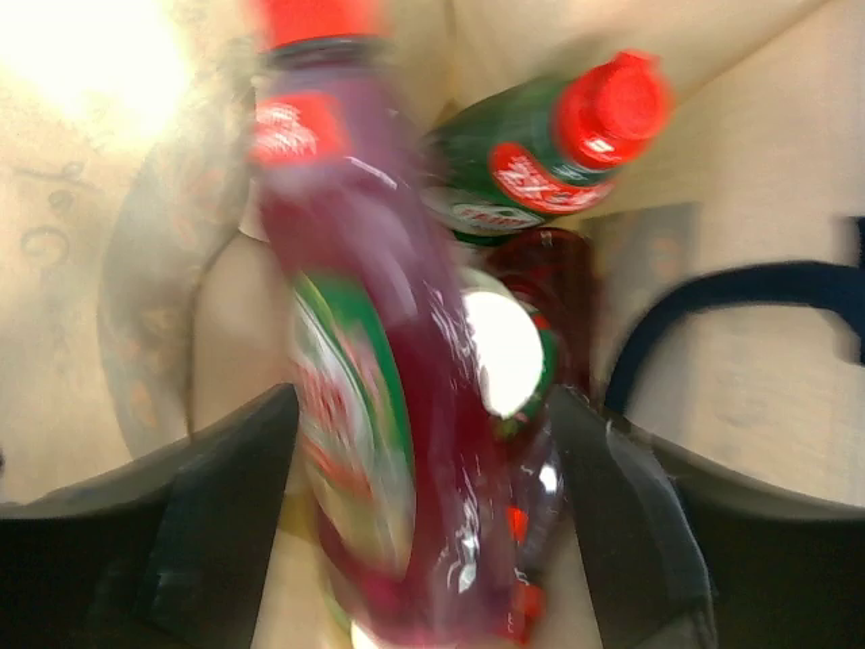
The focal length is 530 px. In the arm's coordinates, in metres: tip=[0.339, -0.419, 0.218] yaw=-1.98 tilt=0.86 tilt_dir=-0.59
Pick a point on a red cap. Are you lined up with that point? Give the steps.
Red cap: at (615, 111)
Spot straight below the gripper: (427, 397)
Gap right in the picture: about 0.053 m
Gap up in the picture: about 0.083 m
Picture right, in the arm's axes = (cos(yaw), sin(yaw)) = (cos(-1.98), sin(-1.98)) = (-0.398, -0.917)
Picture up, in the arm's axes = (-sin(yaw), cos(yaw)) = (0.917, -0.398)
Move = gap right * picture right + gap up * picture up = 0.053 * (-0.398, -0.917) + 0.083 * (0.917, -0.398) = (0.055, -0.082) m
New position = tip + move = (0.339, -0.419) + (0.055, -0.082) = (0.394, -0.501) m
Length of the move = sqrt(0.055^2 + (-0.082)^2) = 0.099 m
Lined up (within 0.02 m)? 0.099 >= 0.02, so no
